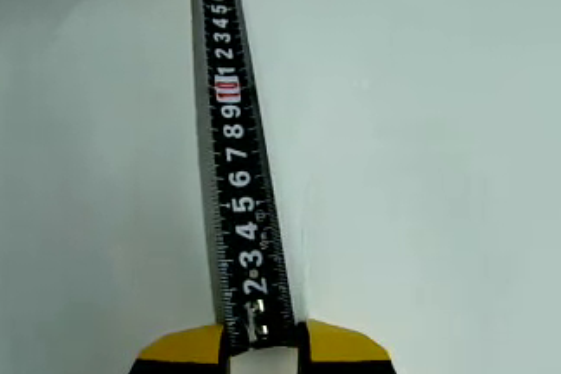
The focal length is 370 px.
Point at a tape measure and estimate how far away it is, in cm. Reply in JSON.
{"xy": [243, 217], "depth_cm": 12.8}
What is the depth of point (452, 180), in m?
0.15
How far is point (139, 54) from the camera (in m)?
0.17
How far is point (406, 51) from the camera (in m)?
0.17
